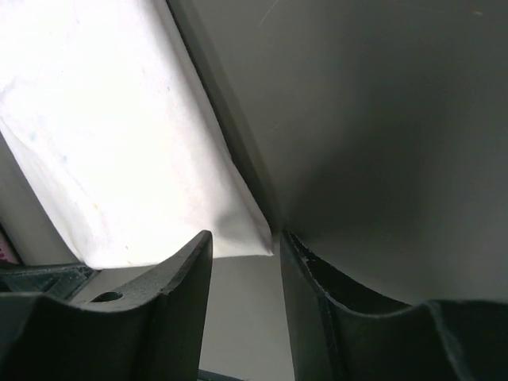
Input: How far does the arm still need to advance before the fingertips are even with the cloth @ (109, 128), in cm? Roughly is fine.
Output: 7
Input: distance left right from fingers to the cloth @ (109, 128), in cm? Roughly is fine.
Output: left 8
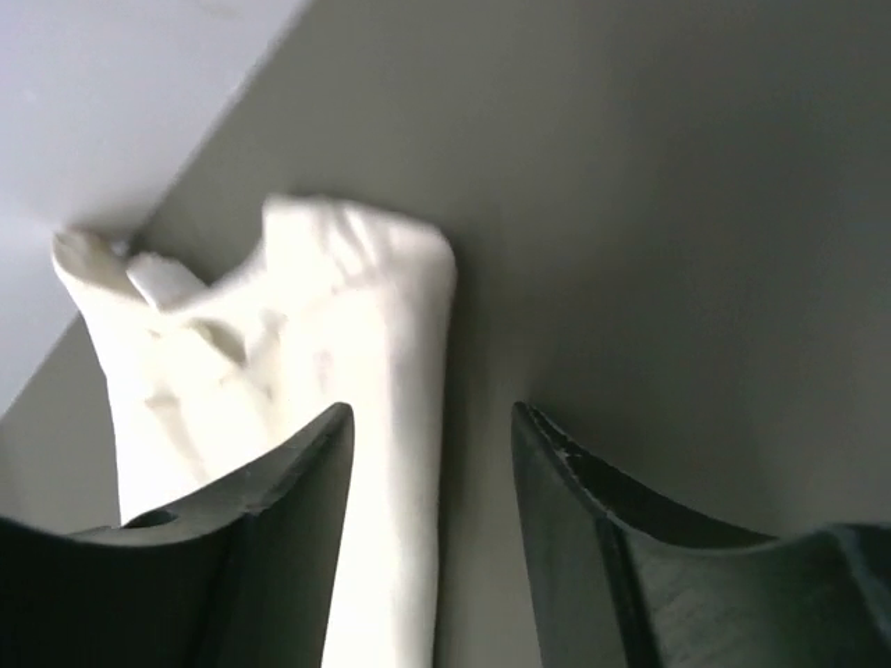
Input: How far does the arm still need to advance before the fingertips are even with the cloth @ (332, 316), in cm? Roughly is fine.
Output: 4
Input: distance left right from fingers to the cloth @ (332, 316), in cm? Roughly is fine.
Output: left 3
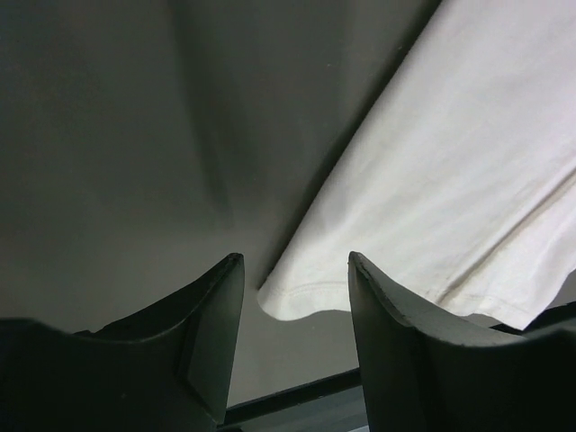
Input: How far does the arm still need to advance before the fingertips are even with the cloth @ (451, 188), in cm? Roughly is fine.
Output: 5
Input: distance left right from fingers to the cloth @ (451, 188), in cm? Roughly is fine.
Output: right 8
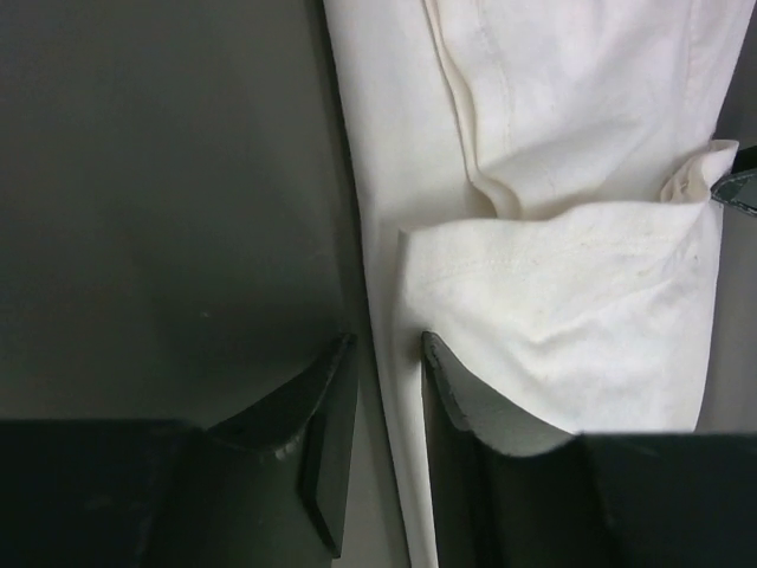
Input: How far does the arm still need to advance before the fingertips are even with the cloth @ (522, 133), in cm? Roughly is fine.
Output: 6
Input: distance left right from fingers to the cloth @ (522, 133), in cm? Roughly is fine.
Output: right 5
